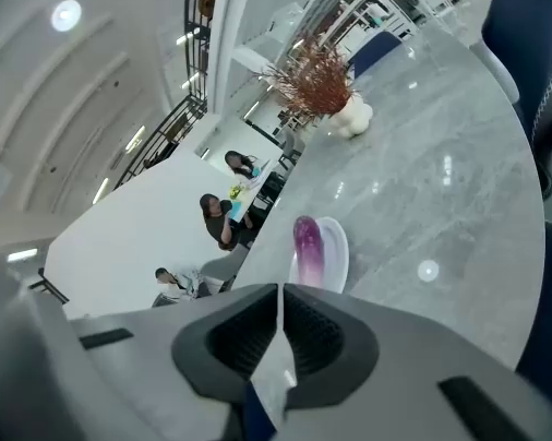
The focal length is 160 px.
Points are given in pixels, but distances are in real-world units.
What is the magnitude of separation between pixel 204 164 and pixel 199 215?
3.359ft

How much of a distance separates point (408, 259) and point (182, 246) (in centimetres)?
332.8

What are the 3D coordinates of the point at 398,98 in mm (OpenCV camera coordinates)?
(307, -301, 290)

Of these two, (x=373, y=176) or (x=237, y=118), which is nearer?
(x=373, y=176)

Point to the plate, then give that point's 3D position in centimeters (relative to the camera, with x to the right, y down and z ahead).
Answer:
[333, 250], at (9.8, 5.3, 27.5)

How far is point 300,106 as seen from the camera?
34.9 centimetres

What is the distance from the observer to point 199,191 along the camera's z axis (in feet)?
9.75

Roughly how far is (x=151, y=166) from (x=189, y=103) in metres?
2.40

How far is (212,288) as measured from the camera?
2983 mm

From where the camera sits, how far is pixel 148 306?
2.62 metres

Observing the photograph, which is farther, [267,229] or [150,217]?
[150,217]

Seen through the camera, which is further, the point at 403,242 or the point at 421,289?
the point at 403,242

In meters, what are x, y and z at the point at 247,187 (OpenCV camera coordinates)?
(-0.330, -0.376, 1.840)

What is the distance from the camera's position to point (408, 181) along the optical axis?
19.9 cm

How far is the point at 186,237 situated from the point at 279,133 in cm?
625.4

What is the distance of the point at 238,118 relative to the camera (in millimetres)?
5852

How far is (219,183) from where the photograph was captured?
311.5cm

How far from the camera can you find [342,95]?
0.31m

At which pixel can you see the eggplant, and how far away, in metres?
[308,250], 0.264 metres
